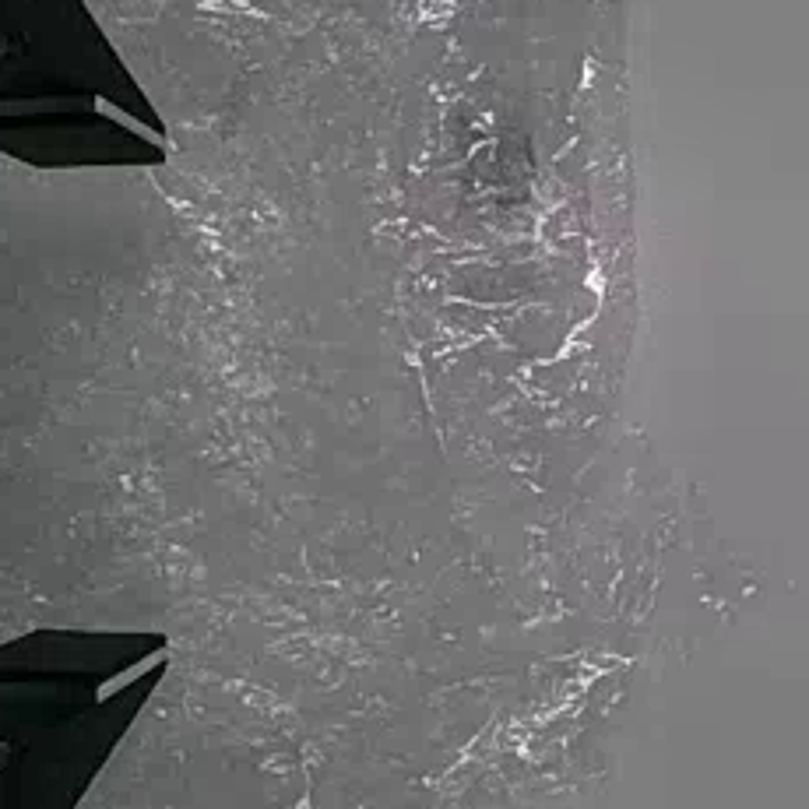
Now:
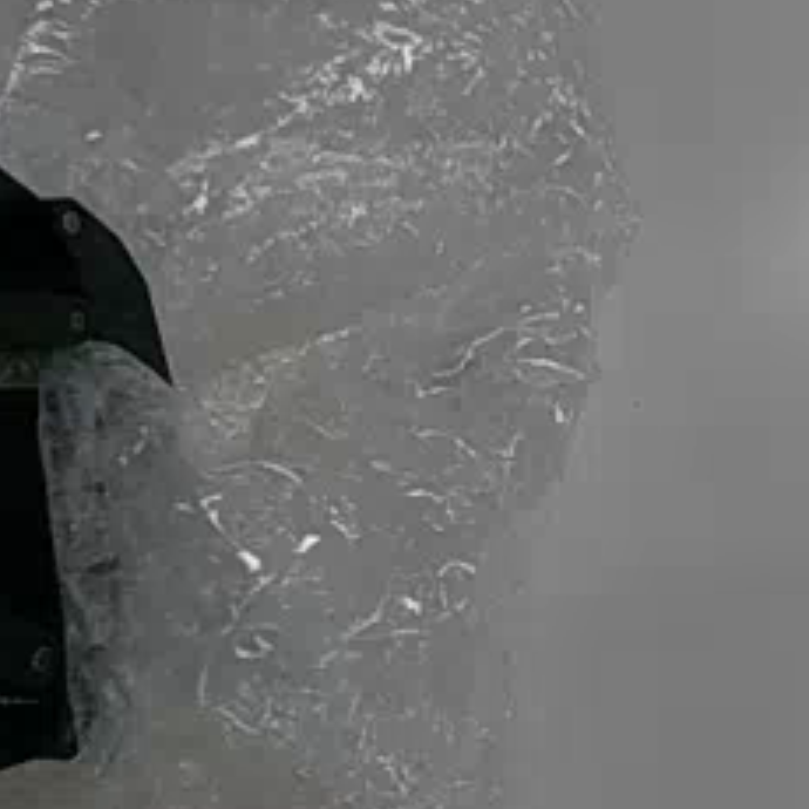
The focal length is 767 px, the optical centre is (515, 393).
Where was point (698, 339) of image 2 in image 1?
[772, 409]
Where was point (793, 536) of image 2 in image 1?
out of view
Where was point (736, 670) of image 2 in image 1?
[741, 763]
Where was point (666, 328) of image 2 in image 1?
[740, 394]
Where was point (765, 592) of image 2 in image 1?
[788, 689]
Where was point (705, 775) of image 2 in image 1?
out of view
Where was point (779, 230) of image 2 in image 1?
out of view
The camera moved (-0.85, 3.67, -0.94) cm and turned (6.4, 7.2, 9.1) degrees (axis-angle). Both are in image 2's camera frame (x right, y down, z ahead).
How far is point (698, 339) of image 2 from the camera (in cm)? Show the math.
In image 1: (772, 409)
Lens distortion: small
Corrected for the turn = (772, 409) rotated by (-6.4, -7.2, -9.1) degrees = (676, 461)
Disparity in y = 461 - 339 = 122 px
Pixels from centre = 461 - 393 = 68 px
Depth = (focal length * move down - pixels from centre * move ahead) / disparity = (767 * 3.67 - 68 * (-0.94)) / 122 = (2814.89 - (-63.92)) / 122 = 2878.81 / 122 = 23.6 cm
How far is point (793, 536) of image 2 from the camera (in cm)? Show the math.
In image 1: out of view, so can't triangulate
Estimated depth: about 22.5 cm
